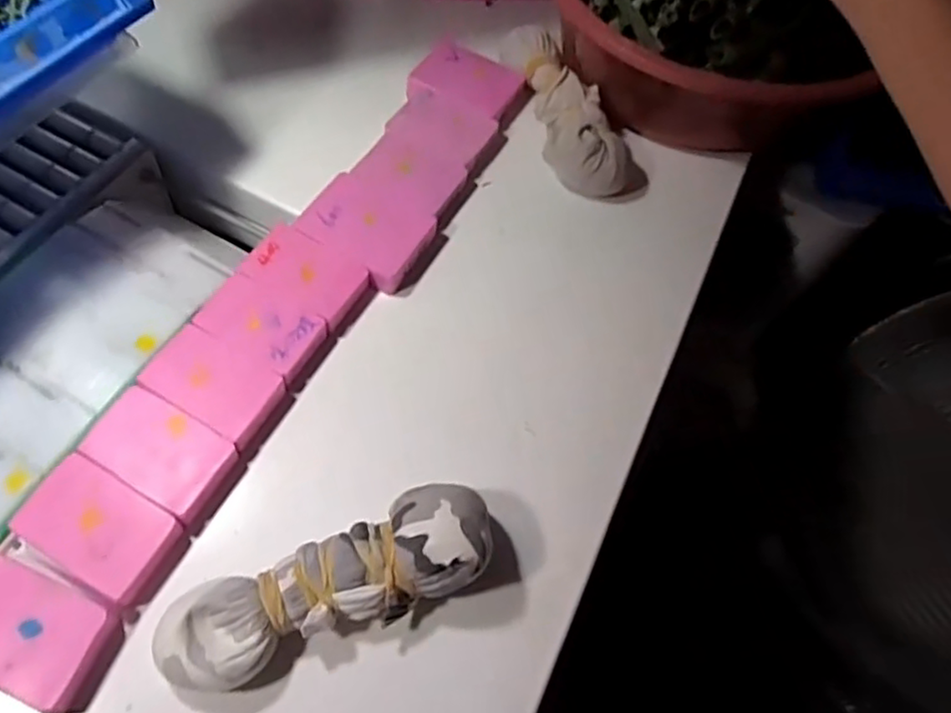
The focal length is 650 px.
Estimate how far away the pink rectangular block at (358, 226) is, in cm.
43.3
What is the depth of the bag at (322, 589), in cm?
30.3
